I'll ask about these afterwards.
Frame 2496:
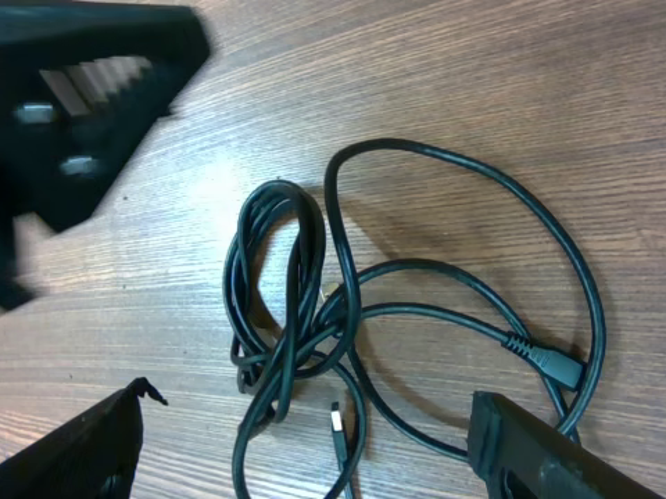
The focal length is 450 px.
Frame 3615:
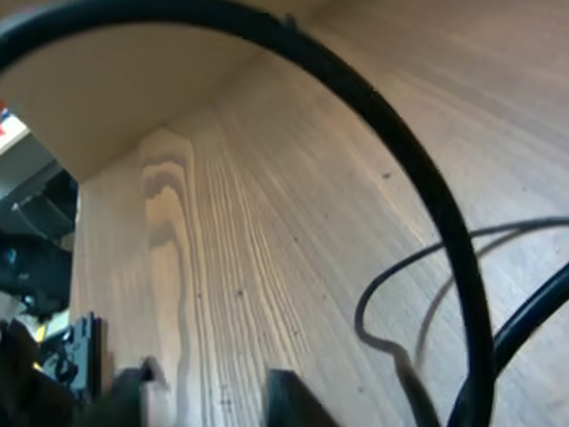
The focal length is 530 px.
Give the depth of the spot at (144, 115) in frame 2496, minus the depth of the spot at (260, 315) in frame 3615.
-361mm.
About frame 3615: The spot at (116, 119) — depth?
904mm.
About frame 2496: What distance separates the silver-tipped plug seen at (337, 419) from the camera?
262mm.
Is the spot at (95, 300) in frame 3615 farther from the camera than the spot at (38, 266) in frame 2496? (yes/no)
Yes.
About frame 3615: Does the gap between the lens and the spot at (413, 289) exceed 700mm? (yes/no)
No.
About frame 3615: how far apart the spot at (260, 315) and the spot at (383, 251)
130mm.
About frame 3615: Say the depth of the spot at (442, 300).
428mm.
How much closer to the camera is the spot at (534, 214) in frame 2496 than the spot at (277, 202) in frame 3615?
382mm.
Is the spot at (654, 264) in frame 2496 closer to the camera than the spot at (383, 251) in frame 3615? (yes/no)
Yes.
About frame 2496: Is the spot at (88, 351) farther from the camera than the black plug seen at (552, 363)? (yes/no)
Yes.
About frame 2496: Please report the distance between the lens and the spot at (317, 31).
290mm.
